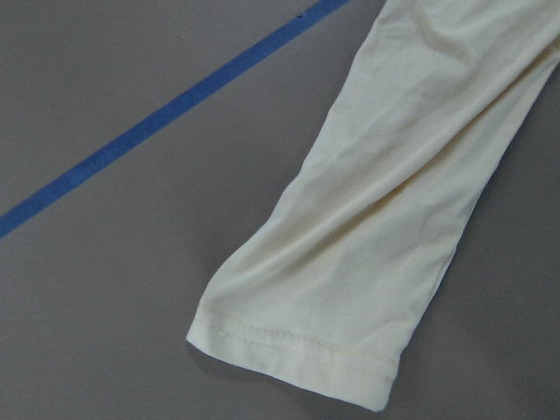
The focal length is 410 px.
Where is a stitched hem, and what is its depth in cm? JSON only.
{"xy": [353, 378], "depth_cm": 18.0}
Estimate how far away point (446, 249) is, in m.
0.19
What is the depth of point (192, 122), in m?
0.21
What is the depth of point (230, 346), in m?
0.18
